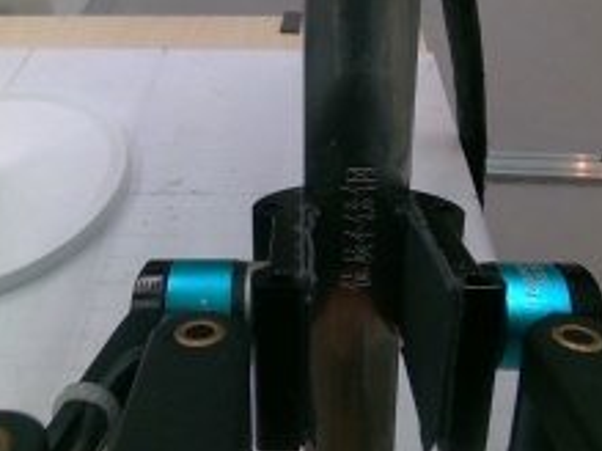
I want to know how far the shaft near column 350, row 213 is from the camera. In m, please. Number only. 0.092
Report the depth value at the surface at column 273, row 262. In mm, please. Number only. 77
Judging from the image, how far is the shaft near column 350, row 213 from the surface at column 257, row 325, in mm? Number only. 25
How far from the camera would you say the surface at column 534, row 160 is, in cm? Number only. 138.5
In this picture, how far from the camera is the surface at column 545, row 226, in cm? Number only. 124.4
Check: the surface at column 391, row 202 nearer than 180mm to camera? yes
